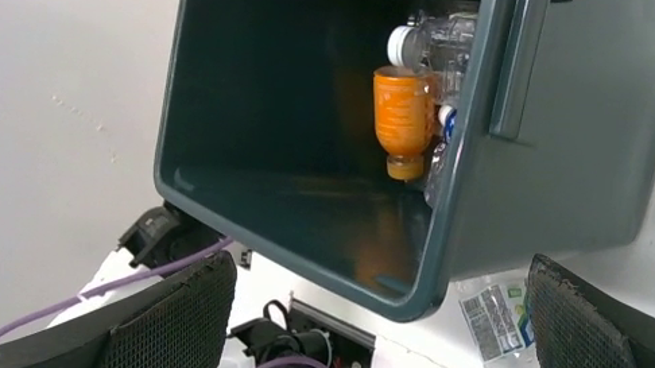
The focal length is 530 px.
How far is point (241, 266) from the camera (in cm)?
98.8
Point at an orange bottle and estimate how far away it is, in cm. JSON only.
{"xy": [403, 121], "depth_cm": 53.5}
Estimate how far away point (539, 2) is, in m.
0.233
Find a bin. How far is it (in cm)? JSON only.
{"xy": [565, 115], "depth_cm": 30.4}
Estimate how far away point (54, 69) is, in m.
0.754
